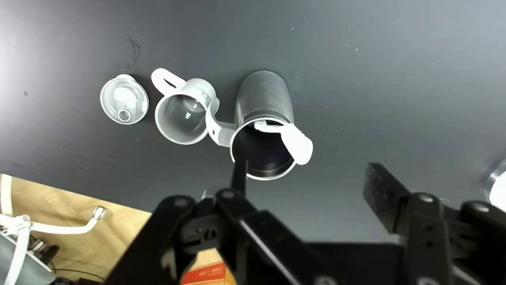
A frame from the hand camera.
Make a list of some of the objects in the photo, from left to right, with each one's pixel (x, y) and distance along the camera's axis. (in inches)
1. white metal tube frame: [21, 226], 45.7 in
2. white plastic lid: [123, 99], 21.5 in

